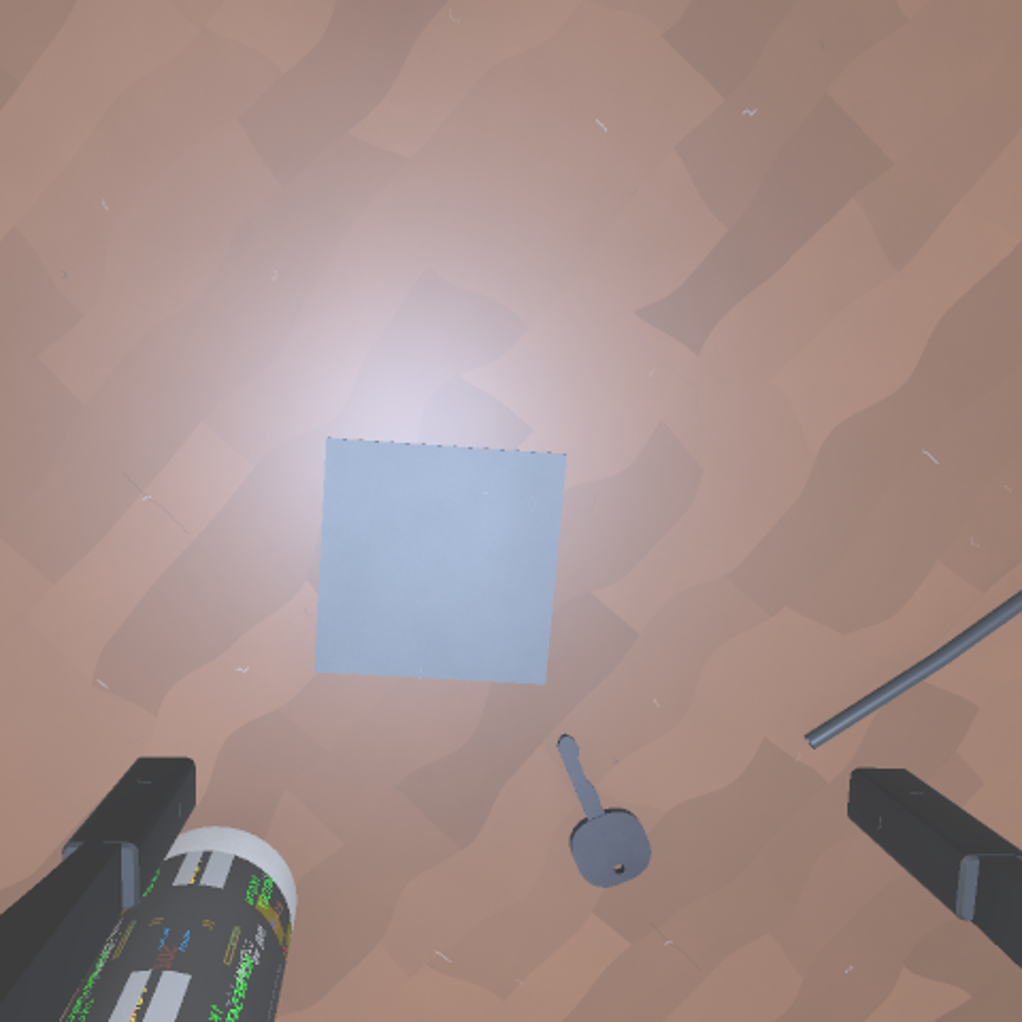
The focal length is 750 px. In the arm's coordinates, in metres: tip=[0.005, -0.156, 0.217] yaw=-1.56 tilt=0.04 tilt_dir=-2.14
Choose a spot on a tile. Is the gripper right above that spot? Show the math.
Tile: pixel (437, 561)
Going straight down, the gripper lands at: (456, 592)
Offset right in the image ≈ -0.007 m
Offset up in the image ≈ 0.011 m
Image right, in the arm's axes = (cos(yaw), sin(yaw)) = (cos(-1.56), sin(-1.56)) = (0.011, -1.000)
Image up, in the arm's axes = (-sin(yaw), cos(yaw)) = (1.000, 0.011)
Move = offset right * image right + offset up * image up = -0.007 * (0.011, -1.000) + 0.011 * (1.000, 0.011) = (0.011, 0.007) m
Goal = tip + move = (0.005, -0.156) + (0.011, 0.007) = (0.016, -0.149) m
Length of the move = sqrt(0.011^2 + 0.007^2) = 0.013 m
Lined up (within 0.02 m)? 0.013 < 0.02, so yes
